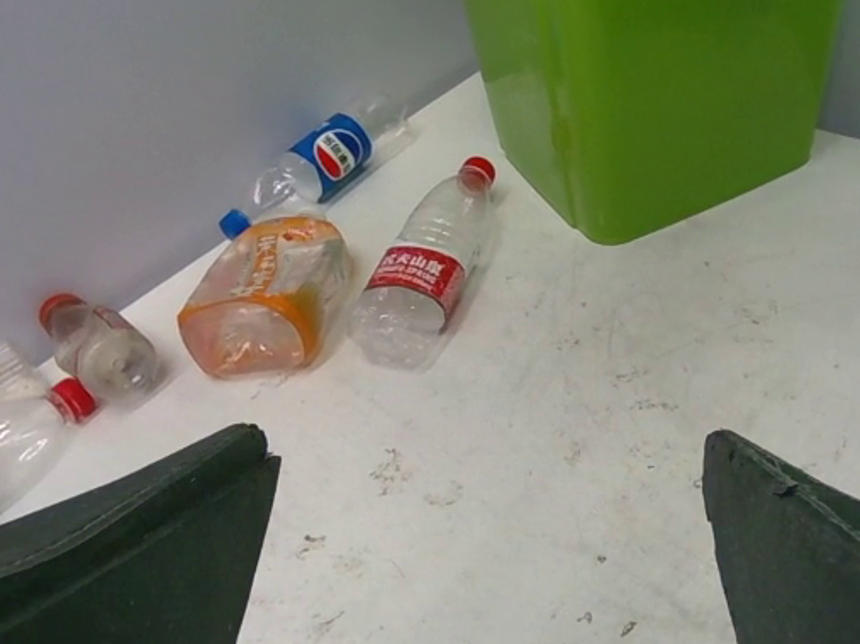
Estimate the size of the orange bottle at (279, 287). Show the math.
True span ≈ 15.8 cm
Edge pixels: (218, 377), (325, 222)
Apparent span = √((325 - 218)² + (377 - 222)²) = 188 px
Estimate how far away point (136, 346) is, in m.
0.570
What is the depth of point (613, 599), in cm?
41.6
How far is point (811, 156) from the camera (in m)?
0.668
